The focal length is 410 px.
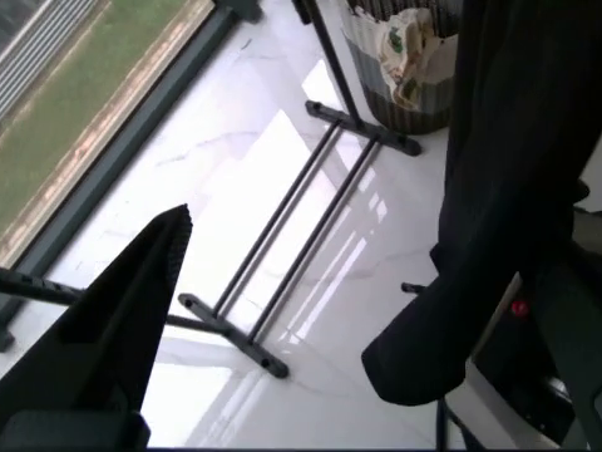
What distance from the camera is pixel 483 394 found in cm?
59.4

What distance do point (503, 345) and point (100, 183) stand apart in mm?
899

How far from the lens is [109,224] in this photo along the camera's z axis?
0.962 m

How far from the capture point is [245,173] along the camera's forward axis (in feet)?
3.123

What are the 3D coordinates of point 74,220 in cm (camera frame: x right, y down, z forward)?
(-52.2, -1.3, 96.1)

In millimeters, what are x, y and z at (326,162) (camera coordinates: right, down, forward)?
(65, -156, 1014)

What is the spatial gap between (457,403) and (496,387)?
6.2 centimetres

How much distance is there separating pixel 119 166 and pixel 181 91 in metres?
0.237

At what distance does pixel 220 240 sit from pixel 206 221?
0.053 metres

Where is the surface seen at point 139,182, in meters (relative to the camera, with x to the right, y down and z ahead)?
(-0.377, -0.102, 0.975)

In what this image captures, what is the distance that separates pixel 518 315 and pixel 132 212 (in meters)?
0.814

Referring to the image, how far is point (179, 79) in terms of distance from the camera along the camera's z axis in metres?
1.016

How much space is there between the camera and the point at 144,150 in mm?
998

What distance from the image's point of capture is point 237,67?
1014 mm

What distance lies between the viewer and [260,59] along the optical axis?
3.372 feet

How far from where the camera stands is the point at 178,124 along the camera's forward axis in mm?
997

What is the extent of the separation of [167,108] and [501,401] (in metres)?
0.929

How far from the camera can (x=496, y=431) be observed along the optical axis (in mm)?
580
